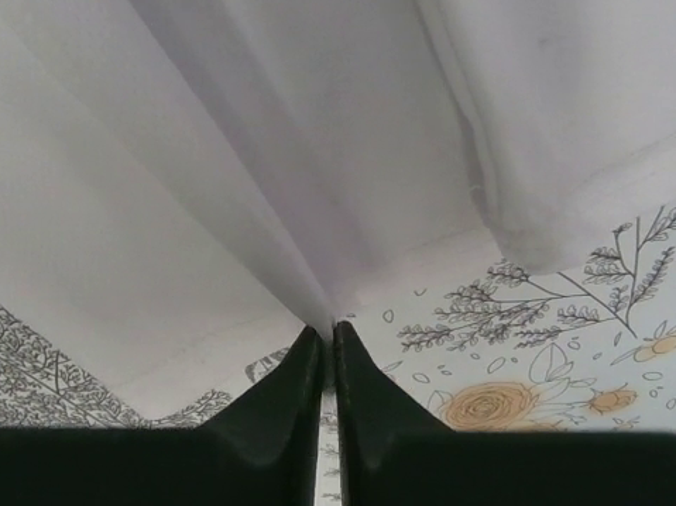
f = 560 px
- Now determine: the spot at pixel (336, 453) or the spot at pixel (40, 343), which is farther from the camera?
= spot at pixel (40, 343)
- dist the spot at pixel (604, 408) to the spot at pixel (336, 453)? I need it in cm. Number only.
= 23.2
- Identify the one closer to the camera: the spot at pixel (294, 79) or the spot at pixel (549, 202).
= spot at pixel (294, 79)
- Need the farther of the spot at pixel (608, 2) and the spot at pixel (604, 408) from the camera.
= spot at pixel (604, 408)
